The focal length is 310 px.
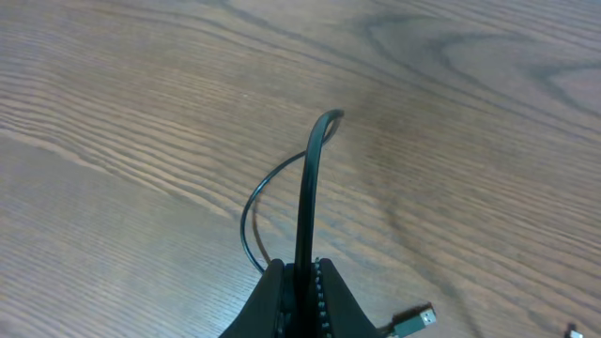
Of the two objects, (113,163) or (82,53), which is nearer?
(113,163)

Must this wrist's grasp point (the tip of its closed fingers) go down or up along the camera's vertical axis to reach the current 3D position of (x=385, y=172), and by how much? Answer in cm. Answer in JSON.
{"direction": "up", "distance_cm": 3.1}

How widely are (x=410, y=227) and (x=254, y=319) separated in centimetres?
27.6

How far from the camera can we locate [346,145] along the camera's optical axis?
12.99 inches

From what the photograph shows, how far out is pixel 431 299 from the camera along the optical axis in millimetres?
294

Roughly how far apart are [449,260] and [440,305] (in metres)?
0.04

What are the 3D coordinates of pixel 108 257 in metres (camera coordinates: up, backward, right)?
(-0.098, -0.335, -0.215)

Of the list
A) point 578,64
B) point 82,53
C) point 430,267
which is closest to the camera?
point 430,267

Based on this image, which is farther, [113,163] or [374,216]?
[113,163]

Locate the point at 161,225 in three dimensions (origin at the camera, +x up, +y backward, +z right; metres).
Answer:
(-0.062, -0.335, -0.155)

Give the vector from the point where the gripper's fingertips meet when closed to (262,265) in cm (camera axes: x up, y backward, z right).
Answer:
(-6.6, -22.1, -4.1)

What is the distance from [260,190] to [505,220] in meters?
0.25

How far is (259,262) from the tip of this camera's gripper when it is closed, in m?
0.23

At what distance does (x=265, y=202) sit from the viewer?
0.33m

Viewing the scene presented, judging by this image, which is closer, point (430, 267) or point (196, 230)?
point (430, 267)

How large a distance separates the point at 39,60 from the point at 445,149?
51.1 centimetres

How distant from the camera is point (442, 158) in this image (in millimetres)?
317

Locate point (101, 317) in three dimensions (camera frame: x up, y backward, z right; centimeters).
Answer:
(-15.9, -32.4, -21.6)

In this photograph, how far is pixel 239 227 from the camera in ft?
1.07

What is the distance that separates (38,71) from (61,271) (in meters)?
0.26

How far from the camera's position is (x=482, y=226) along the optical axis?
0.30m

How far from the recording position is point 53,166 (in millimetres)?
362

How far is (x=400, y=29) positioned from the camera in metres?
0.35

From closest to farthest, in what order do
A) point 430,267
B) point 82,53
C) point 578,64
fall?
1. point 430,267
2. point 578,64
3. point 82,53

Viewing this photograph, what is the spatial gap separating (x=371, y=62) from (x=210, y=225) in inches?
10.02

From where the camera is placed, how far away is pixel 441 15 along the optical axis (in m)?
0.35

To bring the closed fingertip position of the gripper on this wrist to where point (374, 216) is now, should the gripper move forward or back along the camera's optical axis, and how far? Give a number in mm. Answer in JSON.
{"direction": "forward", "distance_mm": 218}
